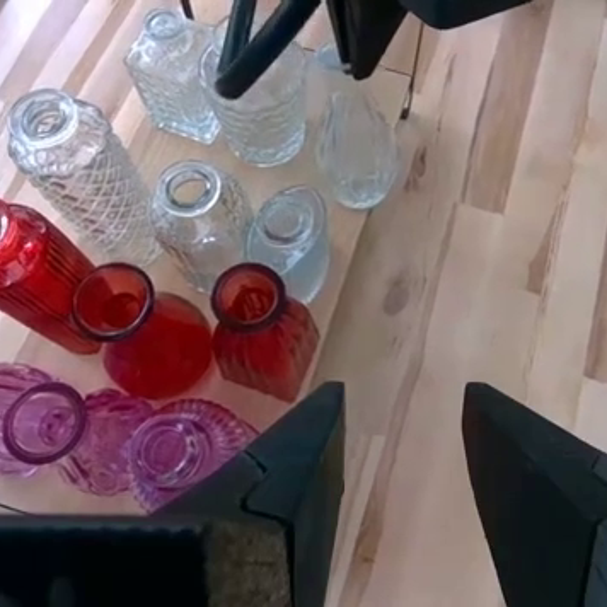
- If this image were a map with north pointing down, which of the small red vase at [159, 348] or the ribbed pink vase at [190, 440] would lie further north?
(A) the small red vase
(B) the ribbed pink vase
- (B) the ribbed pink vase
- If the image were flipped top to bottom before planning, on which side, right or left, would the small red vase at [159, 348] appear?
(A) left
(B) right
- (A) left
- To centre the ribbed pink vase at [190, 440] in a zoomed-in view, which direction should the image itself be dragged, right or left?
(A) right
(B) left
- (A) right
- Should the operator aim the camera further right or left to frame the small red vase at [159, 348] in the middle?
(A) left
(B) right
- (A) left
